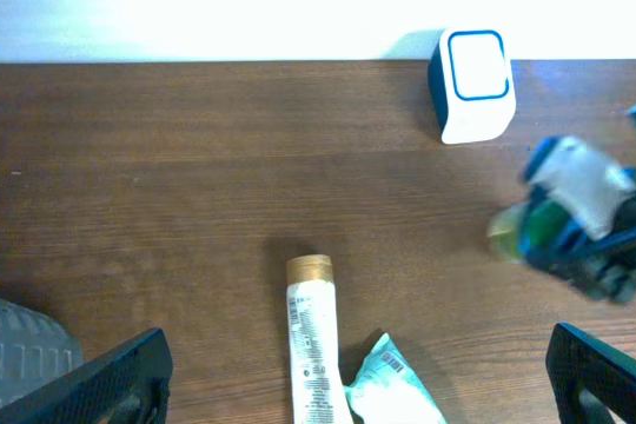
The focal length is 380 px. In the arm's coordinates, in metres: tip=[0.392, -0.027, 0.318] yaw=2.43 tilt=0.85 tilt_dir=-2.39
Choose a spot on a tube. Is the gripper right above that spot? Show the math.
Tube: at (319, 402)
Spot straight below the gripper: (325, 361)
Gap right in the picture ≈ -0.004 m
Gap up in the picture ≈ -0.035 m
Picture right, in the arm's axes = (cos(yaw), sin(yaw)) = (cos(2.43), sin(2.43)) = (-0.757, 0.653)
Picture up, in the arm's axes = (-sin(yaw), cos(yaw)) = (-0.653, -0.757)
Move = gap right × picture right + gap up × picture up = -0.004 × (-0.757, 0.653) + (-0.035) × (-0.653, -0.757) = (0.026, 0.024) m
Goal = tip + move = (0.392, -0.027) + (0.026, 0.024) = (0.418, -0.003) m
Distance to move = √(0.026² + 0.024²) = 0.035 m
Lined up (within 0.02 m)? 0.035 ≥ 0.02, so no
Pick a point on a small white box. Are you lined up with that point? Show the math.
Small white box: at (471, 87)
Spot straight below the gripper: (325, 361)
Gap right in the picture ≈ 0.161 m
Gap up in the picture ≈ 0.306 m
Picture right, in the arm's axes = (cos(yaw), sin(yaw)) = (cos(2.43), sin(2.43)) = (-0.757, 0.653)
Picture up, in the arm's axes = (-sin(yaw), cos(yaw)) = (-0.653, -0.757)
Move = gap right × picture right + gap up × picture up = 0.161 × (-0.757, 0.653) + 0.306 × (-0.653, -0.757) = (-0.322, -0.127) m
Goal = tip + move = (0.392, -0.027) + (-0.322, -0.127) = (0.070, -0.154) m
Distance to move = √((-0.322)² + (-0.127)²) = 0.346 m
Lined up (within 0.02 m)? 0.346 ≥ 0.02, so no
